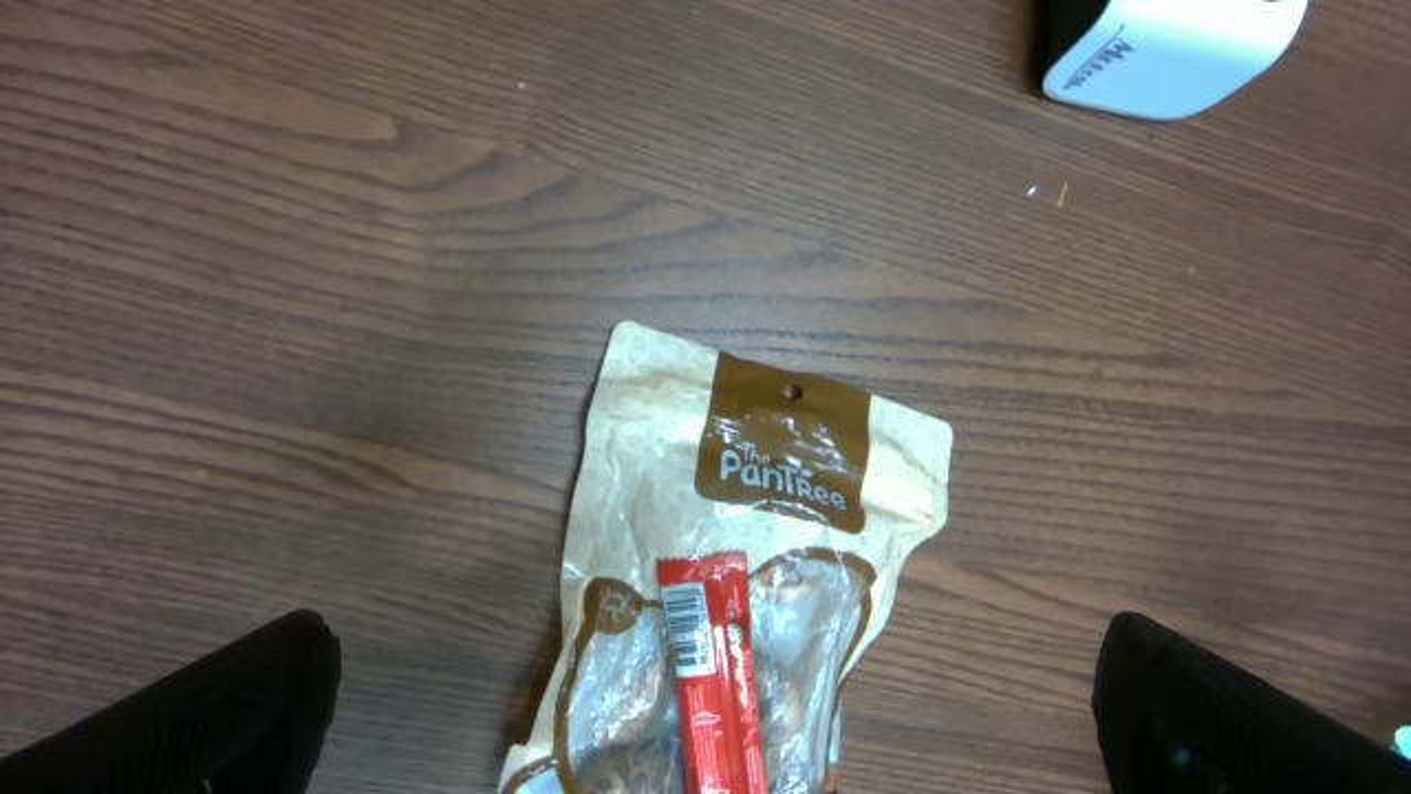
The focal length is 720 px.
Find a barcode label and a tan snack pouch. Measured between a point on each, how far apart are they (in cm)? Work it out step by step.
Barcode label: pixel (684, 596), depth ~ 26.4 cm
Tan snack pouch: pixel (752, 459), depth ~ 27.7 cm
Offset across the image ~ 5.6 cm
Depth offset = 27.7 - 26.4 = 1.3 cm
Straight-line distance = sqrt(offset across the image**2 + depth offset**2) = sqrt(5.6**2 + 1.3**2) = 5.7 cm
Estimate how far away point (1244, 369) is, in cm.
35.8
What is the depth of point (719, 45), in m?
0.304
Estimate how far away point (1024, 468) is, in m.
0.327
